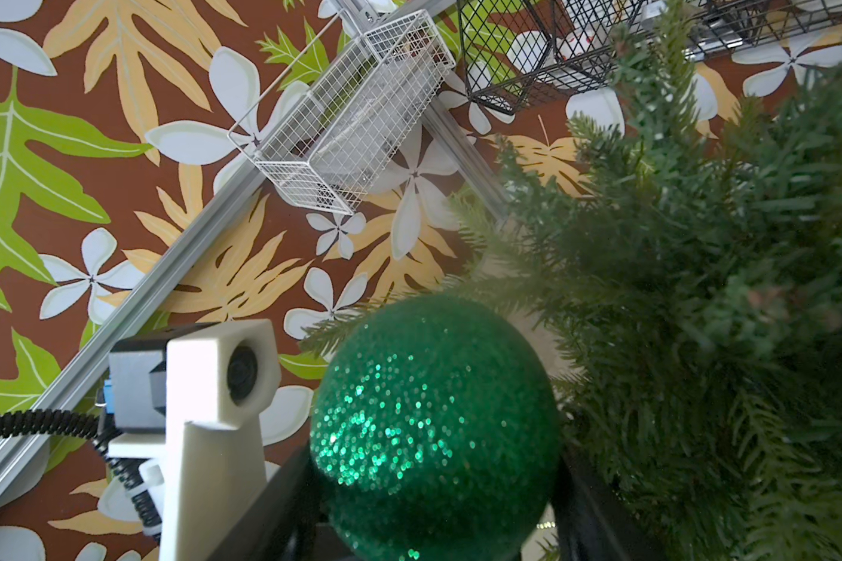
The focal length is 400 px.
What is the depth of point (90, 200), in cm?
45.7
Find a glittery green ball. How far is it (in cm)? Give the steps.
Location: (438, 435)
Endpoints: (321, 472), (556, 407)
Span in pixels = √((556 − 321)² + (472 − 407)²) = 244 px
Actual span ≈ 5.0 cm
Distance from the camera = focal length × actual span / span in pixels = 400 × 5.0 / 244 = 8.2 cm
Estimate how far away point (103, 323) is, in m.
0.460
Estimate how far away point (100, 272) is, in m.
0.465
